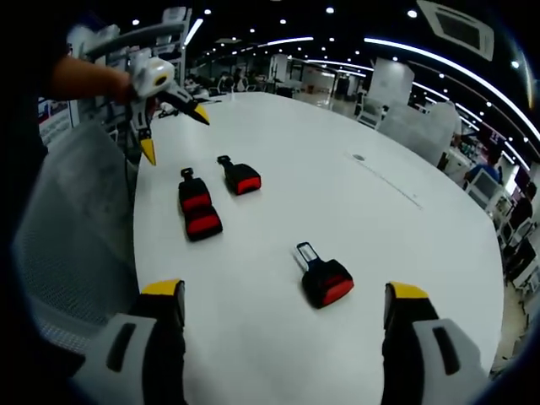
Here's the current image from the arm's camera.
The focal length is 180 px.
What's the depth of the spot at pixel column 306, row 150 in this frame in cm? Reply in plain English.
Around 50 centimetres.
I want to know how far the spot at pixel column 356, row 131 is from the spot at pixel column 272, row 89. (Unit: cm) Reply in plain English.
I get 534 centimetres.
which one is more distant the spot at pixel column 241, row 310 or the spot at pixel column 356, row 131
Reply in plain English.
The spot at pixel column 356, row 131 is the more distant one.
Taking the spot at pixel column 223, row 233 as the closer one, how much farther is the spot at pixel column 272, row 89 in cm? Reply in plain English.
About 464 centimetres.
